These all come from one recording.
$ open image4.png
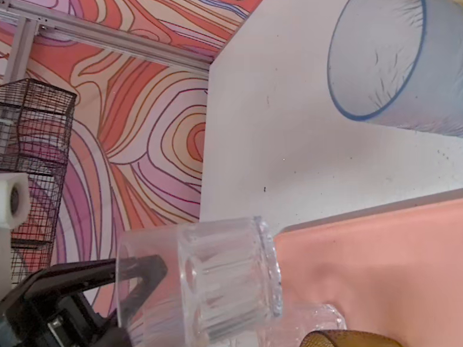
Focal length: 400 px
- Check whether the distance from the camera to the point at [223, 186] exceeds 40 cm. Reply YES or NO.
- YES.
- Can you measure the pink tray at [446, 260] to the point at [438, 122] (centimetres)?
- 13.9 cm.
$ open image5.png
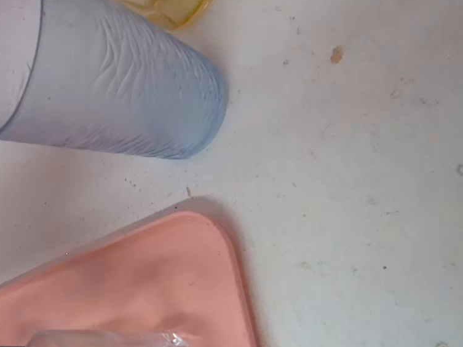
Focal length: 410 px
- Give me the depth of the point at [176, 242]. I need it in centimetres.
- 27.9 cm.
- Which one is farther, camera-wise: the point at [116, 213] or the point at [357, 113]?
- The point at [116, 213].
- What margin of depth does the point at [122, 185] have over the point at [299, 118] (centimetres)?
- 7.3 cm.
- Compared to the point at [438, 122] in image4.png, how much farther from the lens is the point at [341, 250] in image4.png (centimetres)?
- 21.5 cm.
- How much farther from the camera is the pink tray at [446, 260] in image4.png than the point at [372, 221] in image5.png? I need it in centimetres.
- 7.4 cm.
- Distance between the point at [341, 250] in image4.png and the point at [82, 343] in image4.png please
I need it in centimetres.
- 24.5 cm.
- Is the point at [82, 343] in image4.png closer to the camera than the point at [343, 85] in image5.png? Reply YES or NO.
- NO.
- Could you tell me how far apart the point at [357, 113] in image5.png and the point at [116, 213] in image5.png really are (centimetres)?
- 18.1 cm.
